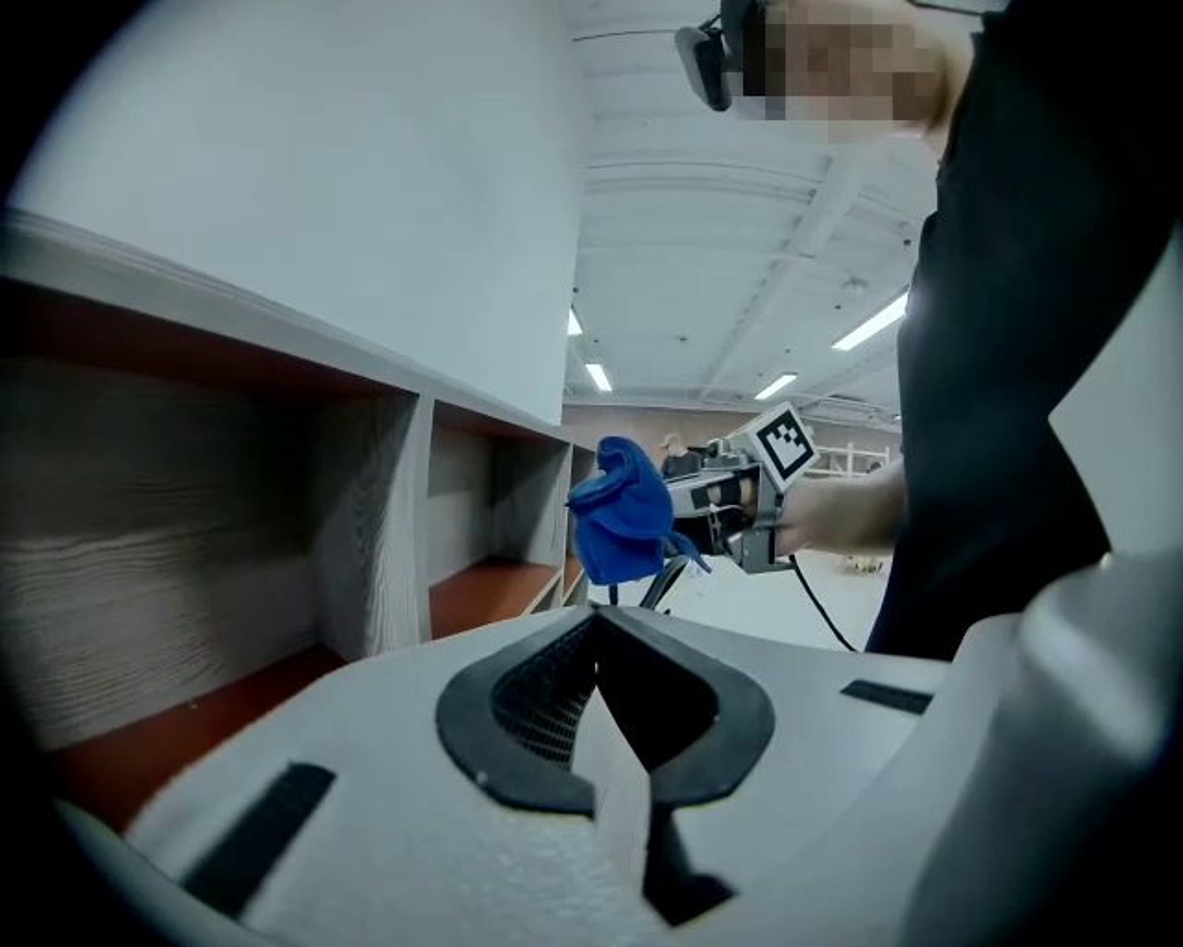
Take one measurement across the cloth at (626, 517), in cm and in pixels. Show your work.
Physical size ≈ 9.3 cm
Edges: (575, 543), (670, 496)
Apparent size = √((670 - 575)² + (543 - 496)²) = 106 px
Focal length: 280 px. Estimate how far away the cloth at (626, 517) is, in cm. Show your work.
Depth = focal length × physical size / apparent size = 280 × 9.3 / 106 = 24.6 cm
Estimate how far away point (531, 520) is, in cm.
45.1
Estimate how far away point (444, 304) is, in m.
0.296
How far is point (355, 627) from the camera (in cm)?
14.9
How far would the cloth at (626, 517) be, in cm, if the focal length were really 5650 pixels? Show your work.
Depth = focal length × physical size / apparent size = 5650 × 9.3 / 106 = 495.7 cm
